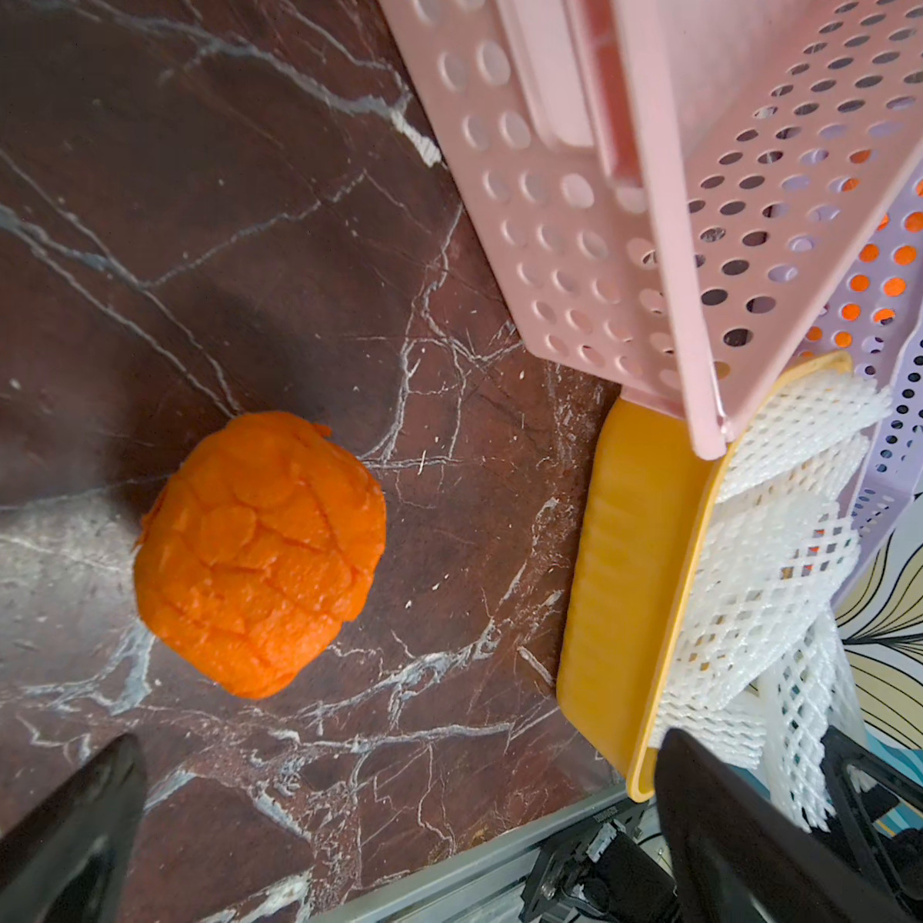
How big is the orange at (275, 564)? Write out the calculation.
True span ≈ 4.8 cm
Edge pixels: (178, 469), (340, 628)
Span in pixels = √((340 − 178)² + (628 − 469)²) = 227 px
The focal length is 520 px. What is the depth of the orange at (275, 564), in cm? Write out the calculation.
Depth = focal length × true span ÷ span in pixels = 520 × 4.8 ÷ 227 = 11.0 cm
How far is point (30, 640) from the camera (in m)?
0.134
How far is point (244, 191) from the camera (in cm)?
13.2
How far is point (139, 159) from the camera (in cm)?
11.7
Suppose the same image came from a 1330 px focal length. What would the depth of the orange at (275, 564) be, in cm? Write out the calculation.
Depth = focal length × true span ÷ span in pixels = 1330 × 4.8 ÷ 227 = 28.1 cm
